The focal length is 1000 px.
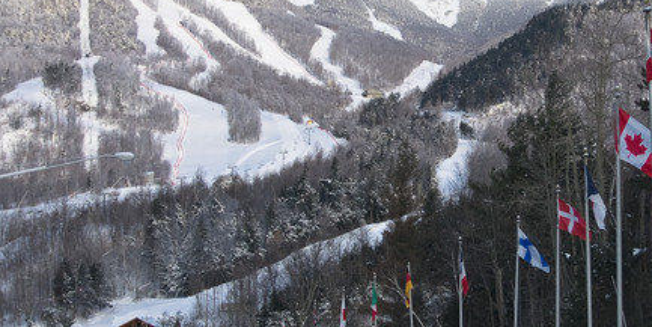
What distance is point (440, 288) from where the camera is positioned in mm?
68794

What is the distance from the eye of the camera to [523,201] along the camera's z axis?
1723 inches

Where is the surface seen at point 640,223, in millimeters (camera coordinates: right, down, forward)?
(16189, 3096, 51368)

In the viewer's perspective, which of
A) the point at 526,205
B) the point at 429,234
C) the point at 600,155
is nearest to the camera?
the point at 600,155

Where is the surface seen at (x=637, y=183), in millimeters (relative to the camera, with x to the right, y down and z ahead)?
(14010, 879, 44860)

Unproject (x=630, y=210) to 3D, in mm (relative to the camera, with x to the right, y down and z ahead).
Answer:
(16378, 2511, 53764)

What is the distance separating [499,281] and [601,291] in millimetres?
13094

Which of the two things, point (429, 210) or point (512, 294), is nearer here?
point (512, 294)

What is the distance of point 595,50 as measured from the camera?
40161mm

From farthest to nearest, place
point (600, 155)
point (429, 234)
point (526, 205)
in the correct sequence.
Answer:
point (429, 234), point (526, 205), point (600, 155)

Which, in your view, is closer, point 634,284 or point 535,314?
point 634,284

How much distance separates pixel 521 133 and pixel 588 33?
16528 mm

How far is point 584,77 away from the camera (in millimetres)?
42547

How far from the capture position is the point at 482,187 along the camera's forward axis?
62.6m

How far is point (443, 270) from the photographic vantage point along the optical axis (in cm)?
6440

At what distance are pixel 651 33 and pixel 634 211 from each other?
37026 millimetres

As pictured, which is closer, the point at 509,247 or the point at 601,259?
the point at 601,259

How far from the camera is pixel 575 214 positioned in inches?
1049

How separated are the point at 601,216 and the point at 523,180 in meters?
30.1

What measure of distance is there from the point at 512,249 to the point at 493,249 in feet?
5.04

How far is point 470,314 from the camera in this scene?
201ft

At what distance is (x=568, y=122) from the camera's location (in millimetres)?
43050

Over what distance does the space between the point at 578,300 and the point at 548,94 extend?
1376 centimetres
